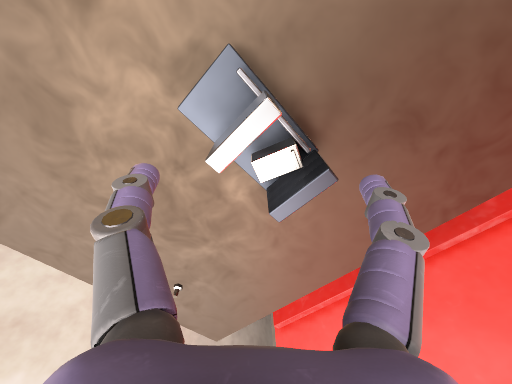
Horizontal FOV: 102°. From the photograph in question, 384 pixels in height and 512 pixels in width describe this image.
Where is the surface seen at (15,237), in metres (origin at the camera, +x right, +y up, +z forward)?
(-0.394, -0.075, 0.337)

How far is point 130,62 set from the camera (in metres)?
0.214

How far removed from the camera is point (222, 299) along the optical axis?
0.427 meters

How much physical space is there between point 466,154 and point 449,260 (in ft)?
1.598

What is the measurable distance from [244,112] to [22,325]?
100.1 cm

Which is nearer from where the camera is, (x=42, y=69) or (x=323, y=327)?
(x=42, y=69)

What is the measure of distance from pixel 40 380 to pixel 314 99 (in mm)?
1052

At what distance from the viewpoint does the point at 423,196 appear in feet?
0.982

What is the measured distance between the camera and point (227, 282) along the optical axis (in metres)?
0.399

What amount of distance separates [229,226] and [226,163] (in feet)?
0.553

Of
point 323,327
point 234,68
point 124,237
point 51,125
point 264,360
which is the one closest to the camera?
point 264,360

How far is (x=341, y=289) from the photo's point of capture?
2.374ft

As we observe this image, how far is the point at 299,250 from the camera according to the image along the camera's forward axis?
0.355m

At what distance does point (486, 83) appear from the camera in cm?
22.5

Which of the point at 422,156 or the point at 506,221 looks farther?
the point at 506,221

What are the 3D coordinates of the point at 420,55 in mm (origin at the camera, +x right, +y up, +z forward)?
(169, 140, 212)

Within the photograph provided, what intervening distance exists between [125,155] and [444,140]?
1.327ft

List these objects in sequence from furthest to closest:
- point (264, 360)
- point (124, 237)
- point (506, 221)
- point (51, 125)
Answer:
point (506, 221), point (51, 125), point (124, 237), point (264, 360)

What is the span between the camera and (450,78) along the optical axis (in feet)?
0.729

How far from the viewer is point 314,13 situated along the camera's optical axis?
0.637 ft

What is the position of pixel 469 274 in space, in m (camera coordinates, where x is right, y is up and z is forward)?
(0.557, -0.215, 0.537)

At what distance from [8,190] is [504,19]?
24.33 inches

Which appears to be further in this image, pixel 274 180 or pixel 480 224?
pixel 480 224
